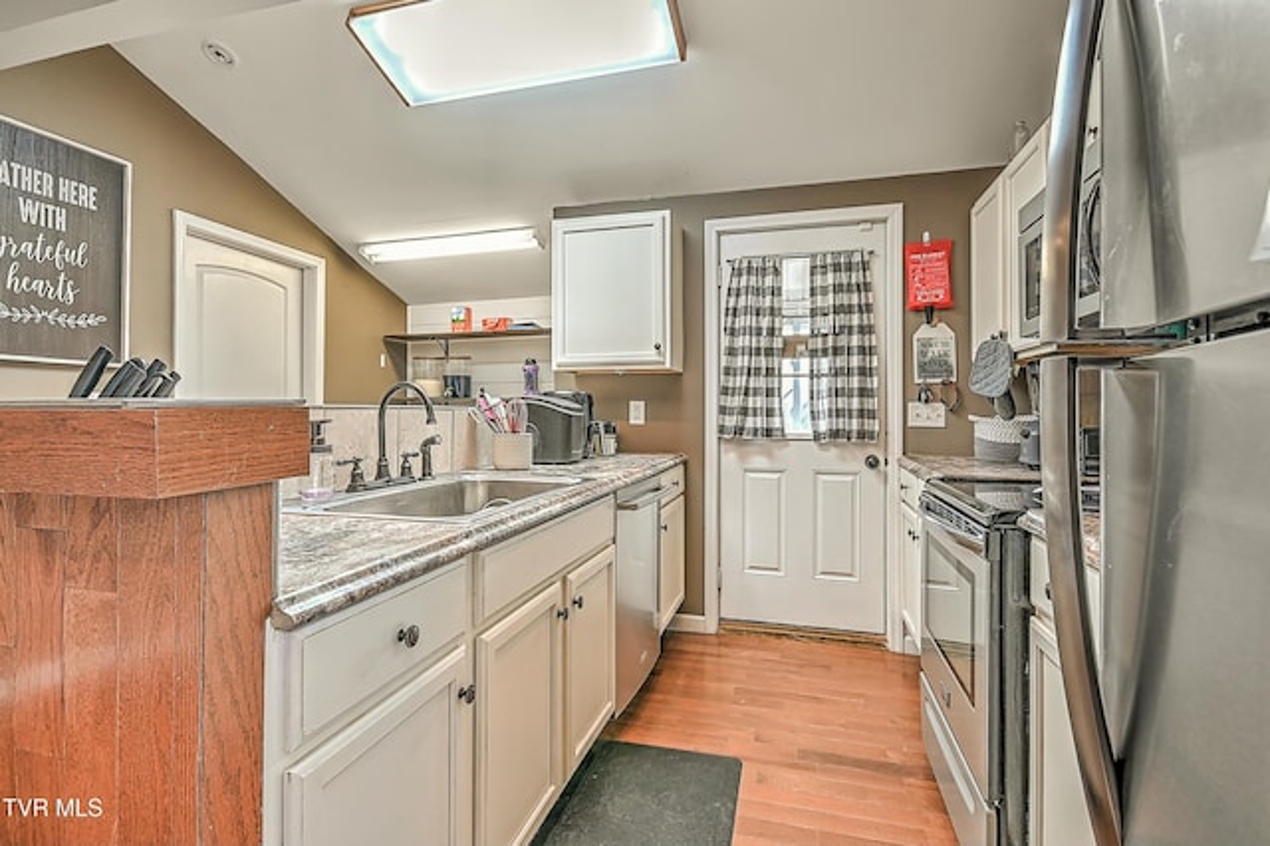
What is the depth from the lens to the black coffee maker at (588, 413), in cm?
289.8
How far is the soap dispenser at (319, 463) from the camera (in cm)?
160.0
